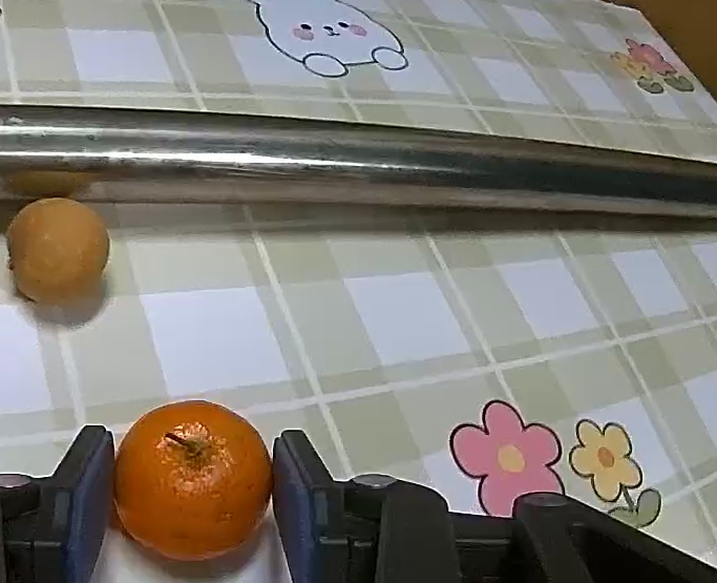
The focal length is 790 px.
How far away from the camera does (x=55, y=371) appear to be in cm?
18.0

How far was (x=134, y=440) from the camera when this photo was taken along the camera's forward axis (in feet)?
0.524

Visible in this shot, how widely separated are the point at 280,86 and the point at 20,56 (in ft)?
0.322

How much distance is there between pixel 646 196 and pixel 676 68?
0.760 ft

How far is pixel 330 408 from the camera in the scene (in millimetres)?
211

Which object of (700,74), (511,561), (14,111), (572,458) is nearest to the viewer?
(511,561)

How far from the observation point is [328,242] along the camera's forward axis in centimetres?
24.8

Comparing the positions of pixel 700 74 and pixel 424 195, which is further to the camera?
pixel 700 74

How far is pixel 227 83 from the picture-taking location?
27.8 cm

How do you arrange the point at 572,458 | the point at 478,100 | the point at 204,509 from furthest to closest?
the point at 478,100
the point at 572,458
the point at 204,509

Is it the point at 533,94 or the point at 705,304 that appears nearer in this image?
the point at 705,304

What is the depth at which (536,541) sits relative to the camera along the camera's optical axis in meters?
0.089

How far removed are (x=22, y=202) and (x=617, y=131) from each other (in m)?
0.301

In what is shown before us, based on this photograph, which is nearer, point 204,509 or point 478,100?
point 204,509

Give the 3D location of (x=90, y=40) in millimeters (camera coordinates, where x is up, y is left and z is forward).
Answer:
(92, 96, 263)

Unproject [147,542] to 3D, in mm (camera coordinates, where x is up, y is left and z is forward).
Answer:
(-54, 43, 156)

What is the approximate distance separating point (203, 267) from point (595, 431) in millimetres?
138

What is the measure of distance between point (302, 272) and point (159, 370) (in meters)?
0.059

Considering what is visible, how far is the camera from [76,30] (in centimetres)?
26.4

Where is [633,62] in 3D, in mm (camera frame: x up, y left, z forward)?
(140, -181, 463)

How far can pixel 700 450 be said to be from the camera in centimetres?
26.8

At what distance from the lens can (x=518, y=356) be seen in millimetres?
254

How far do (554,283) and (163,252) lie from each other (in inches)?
5.76
